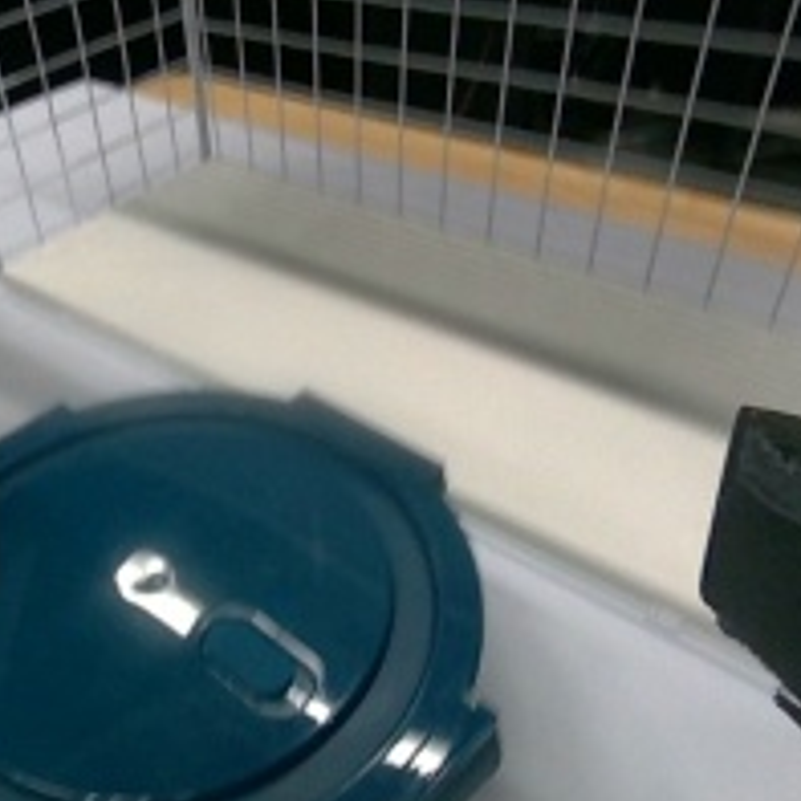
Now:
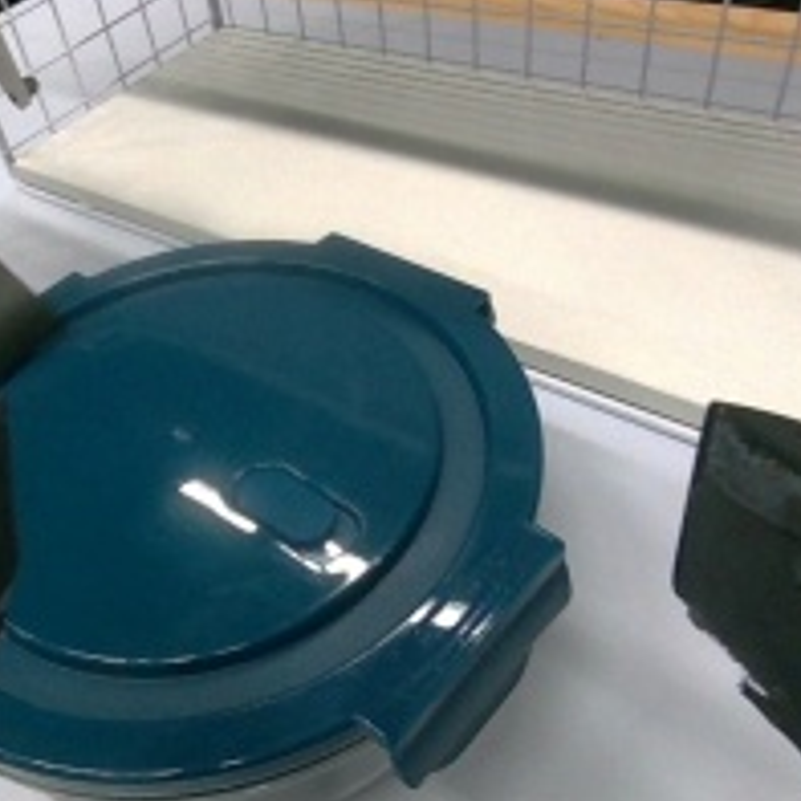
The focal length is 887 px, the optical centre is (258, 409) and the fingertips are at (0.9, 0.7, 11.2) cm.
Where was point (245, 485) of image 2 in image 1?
[207, 631]
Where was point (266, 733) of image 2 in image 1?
out of view
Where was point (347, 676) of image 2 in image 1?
out of view
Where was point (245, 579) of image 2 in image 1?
[201, 725]
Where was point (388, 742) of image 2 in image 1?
out of view
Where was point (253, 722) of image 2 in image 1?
out of view
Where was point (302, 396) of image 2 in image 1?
[263, 540]
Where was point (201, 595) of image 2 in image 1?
[159, 738]
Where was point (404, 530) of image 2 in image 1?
[354, 689]
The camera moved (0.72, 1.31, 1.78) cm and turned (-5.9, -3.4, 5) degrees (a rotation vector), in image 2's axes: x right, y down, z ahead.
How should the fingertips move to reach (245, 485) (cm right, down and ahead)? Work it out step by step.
In image 1: (207, 631)
Lens distortion: small
Corrected for the turn = (207, 631) rotated by (5.9, 3.4, -5) degrees = (275, 537)
Parallax in y = 537 - 485 = 52 px
Pixels from centre = 537 - 409 = 128 px
Depth = (focal length * move down - pixels from centre * move ahead) / parallax = (887 * 1.31 - 128 * 1.78) / 52 = (1161.97 - 227.84) / 52 = 934.13 / 52 = 18.0 cm
Right of the camera = (x - centre x) * depth / focal length = (245 - 258) * 18.0 / 887 = -0.3 cm
Down from the camera = (y - centre y) * depth / focal length = (485 - 409) * 18.0 / 887 = 1.5 cm
Offset = (right, down, depth) - fingertips = (-0.3, 1.5, 18.0) - (0.9, 0.7, 11.2) = (-1.2, 0.8, 6.8) cm
Between the fingers? no
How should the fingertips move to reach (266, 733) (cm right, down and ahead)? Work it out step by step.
In image 1: out of view, so can't triangulate
Depth by eye: about 14.6 cm
Right of the camera = (x - centre x) * depth / focal length = (266 - 258) * 14.6 / 887 = 0.1 cm
Down from the camera = (y - centre y) * depth / focal length = (733 - 409) * 14.6 / 887 = 5.3 cm
Offset = (right, down, depth) - fingertips = (0.1, 5.3, 14.6) - (0.9, 0.7, 11.2) = (-0.8, 4.6, 3.4) cm
Between the fingers? no
